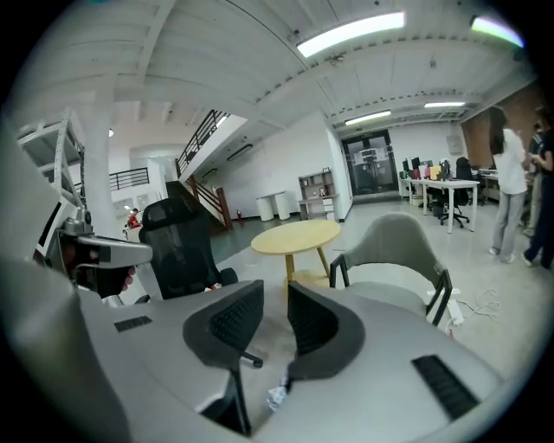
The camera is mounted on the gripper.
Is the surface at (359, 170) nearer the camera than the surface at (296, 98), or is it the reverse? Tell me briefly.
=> The surface at (296, 98), I think.
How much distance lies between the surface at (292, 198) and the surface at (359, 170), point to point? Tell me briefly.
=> ~3.14 m
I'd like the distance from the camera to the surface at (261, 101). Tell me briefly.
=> The depth is 1.98 m.
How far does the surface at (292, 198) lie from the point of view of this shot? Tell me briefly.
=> The depth is 3.66 m.
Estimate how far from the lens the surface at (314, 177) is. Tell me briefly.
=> It's 3.11 m away.
